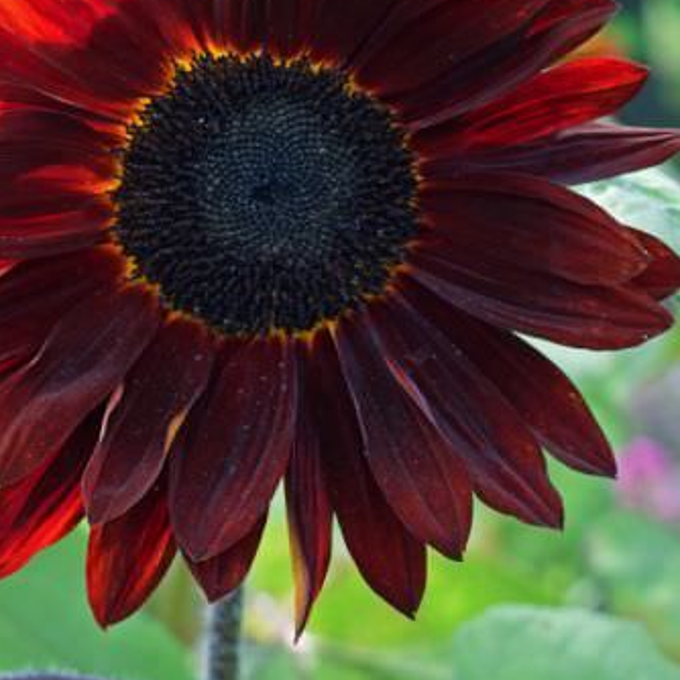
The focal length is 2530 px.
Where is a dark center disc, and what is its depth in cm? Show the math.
Location: (265, 194)
Opposite edges: (121, 182), (412, 208)
Size in the image = √((412 − 121)² + (208 − 182)²) = 292 px
True size ≈ 5.5 cm
Distance = focal length × true size ÷ size in the image = 2530 × 5.5 ÷ 292 = 47.7 cm
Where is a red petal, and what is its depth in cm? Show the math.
Location: (361, 493)
Opposite edges: (316, 336), (408, 615)
Size in the image = √((408 − 316)² + (615 − 336)²) = 294 px
True size ≈ 5.1 cm
Distance = focal length × true size ÷ size in the image = 2530 × 5.1 ÷ 294 = 43.9 cm
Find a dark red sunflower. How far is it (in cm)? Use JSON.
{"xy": [251, 214], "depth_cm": 46.9}
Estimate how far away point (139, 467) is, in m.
0.43
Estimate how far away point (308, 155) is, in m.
0.47
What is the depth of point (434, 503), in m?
0.43
